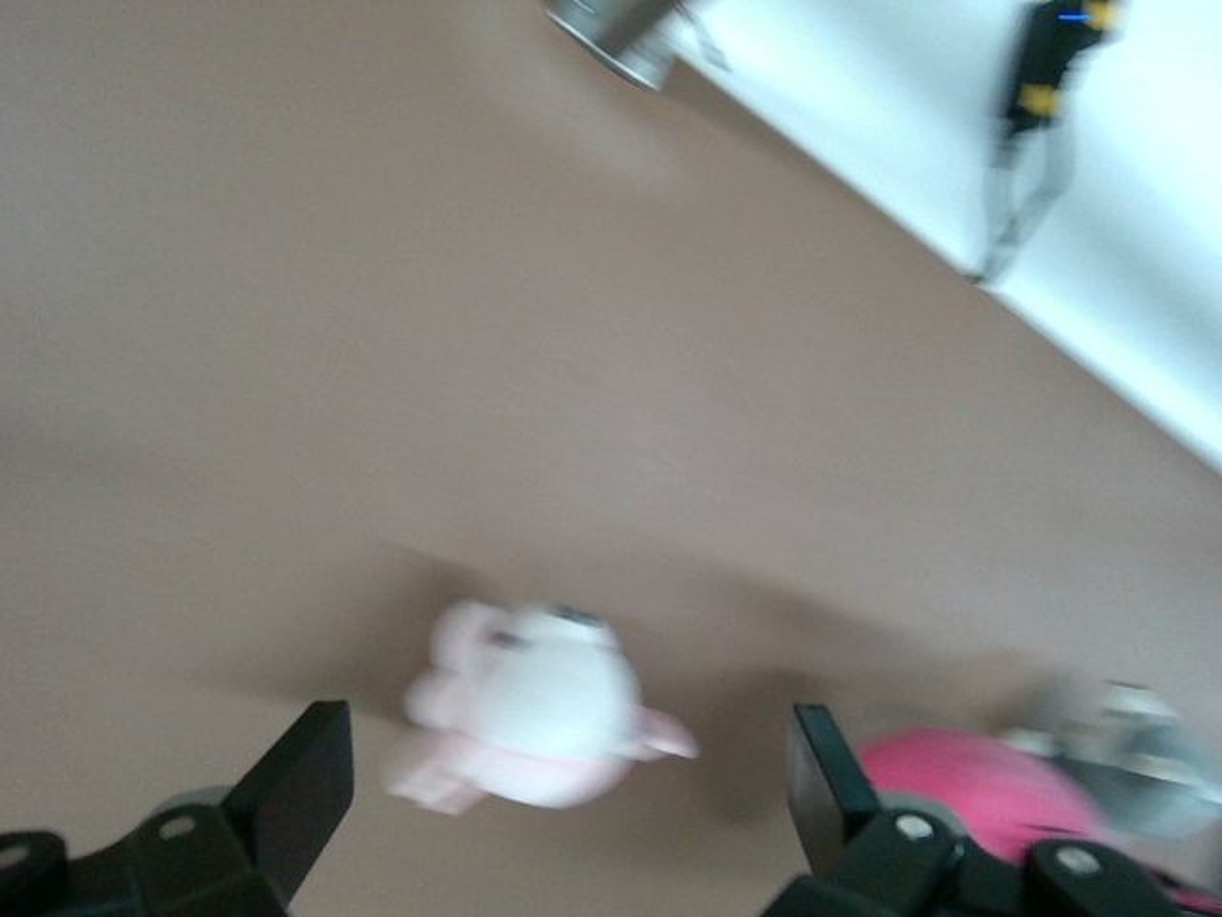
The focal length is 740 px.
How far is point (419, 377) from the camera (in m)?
0.498
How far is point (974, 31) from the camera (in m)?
0.526
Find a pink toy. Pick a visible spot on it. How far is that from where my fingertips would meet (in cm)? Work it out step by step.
Where the fingertips would meet: pixel (570, 746), depth ≈ 16.4 cm
Pink toy: pixel (527, 705), depth ≈ 39.3 cm
Forward = object depth - fingertip depth = 39.3 - 16.4 = 22.9 cm
Right of the fingertips ≈ -3.7 cm
Down from the fingertips ≈ 6.5 cm
Total distance = √(forward² + right² + down²) = √(22.9² + (-3.7)² + 6.5²) = 24.1 cm
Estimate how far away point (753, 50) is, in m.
0.540
